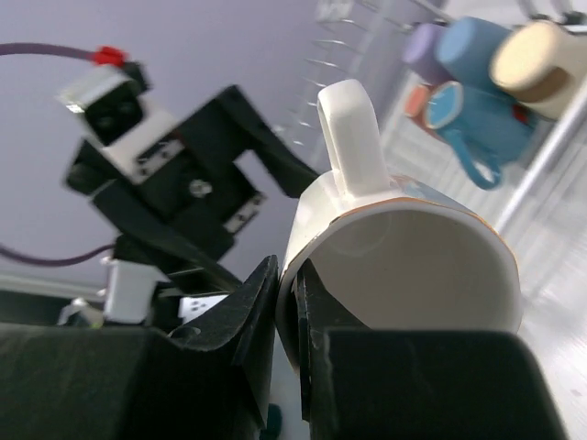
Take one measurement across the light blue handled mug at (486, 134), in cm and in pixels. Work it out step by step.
Physical size ≈ 12.2 cm
Endpoints: (433, 93), (517, 158)
Apparent size = √((517 − 433)² + (158 − 93)²) = 106 px
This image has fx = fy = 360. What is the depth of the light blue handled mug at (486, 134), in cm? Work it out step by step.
Depth = focal length × physical size ÷ apparent size = 360 × 12.2 ÷ 106 = 41.4 cm
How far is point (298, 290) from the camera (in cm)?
10.2
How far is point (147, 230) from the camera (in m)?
0.238
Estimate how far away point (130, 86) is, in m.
0.242
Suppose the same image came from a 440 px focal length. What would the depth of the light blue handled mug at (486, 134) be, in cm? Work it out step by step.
Depth = focal length × physical size ÷ apparent size = 440 × 12.2 ÷ 106 = 50.6 cm
